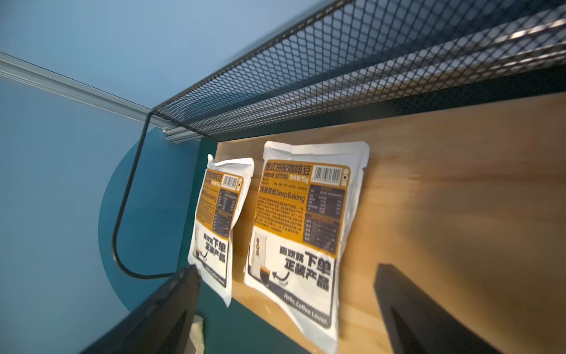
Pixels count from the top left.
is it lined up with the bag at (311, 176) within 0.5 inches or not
nope
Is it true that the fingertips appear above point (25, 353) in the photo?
yep
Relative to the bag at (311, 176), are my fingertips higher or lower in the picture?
lower
